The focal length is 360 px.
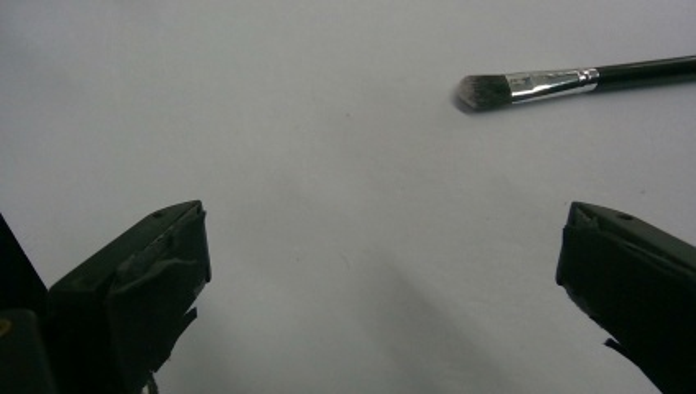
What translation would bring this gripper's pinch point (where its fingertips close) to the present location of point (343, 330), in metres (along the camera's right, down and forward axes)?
(-0.010, 0.046, 0.028)

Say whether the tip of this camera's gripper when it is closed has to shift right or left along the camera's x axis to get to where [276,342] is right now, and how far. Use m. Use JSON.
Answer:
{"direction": "left", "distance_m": 0.037}

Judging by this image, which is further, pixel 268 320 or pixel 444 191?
pixel 444 191

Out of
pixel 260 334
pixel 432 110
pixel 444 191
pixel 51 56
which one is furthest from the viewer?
pixel 51 56

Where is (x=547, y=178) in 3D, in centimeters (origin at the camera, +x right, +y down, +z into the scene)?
(9.4, -0.9, 16.7)

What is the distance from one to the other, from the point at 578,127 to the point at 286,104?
0.151 m

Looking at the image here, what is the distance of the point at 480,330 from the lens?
0.457 ft

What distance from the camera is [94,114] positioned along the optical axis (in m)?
0.193

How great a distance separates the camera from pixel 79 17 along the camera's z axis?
8.99 inches

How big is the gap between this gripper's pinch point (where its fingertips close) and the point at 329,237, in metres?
0.050

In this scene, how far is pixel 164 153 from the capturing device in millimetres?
181

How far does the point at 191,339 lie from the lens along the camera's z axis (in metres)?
0.142

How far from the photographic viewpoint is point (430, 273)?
0.491 ft

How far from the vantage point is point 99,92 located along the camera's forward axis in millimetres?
200

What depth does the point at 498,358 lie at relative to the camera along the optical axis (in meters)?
0.135

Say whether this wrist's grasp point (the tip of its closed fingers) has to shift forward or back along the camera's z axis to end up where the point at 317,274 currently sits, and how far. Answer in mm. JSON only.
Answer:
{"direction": "forward", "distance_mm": 39}

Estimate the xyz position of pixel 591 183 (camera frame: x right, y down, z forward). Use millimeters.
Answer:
(114, -6, 165)

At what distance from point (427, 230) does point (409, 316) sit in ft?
0.123

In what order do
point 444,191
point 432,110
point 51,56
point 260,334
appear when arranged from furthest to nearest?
point 51,56 > point 432,110 > point 444,191 > point 260,334

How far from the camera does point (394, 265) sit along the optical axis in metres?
0.152

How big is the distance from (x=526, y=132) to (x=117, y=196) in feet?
0.668

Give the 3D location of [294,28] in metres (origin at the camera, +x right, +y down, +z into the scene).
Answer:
(-0.032, -0.103, 0.217)

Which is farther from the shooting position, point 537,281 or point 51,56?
point 51,56

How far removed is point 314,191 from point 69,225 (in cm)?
11.5

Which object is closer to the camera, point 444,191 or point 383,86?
point 444,191

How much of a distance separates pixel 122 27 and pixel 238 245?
172 millimetres

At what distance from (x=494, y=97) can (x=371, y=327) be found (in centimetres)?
12.6
